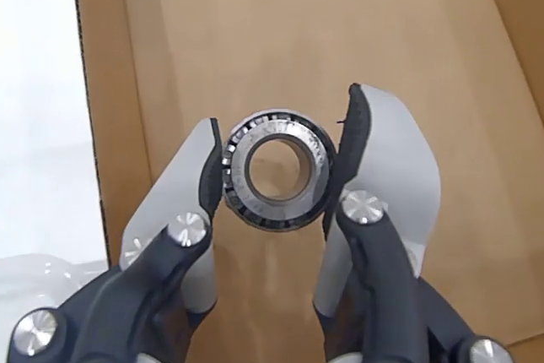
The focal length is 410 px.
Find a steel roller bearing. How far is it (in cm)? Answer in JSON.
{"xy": [302, 200], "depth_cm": 11.9}
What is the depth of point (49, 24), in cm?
22.2
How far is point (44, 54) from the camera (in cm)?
21.8
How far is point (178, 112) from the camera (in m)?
0.205
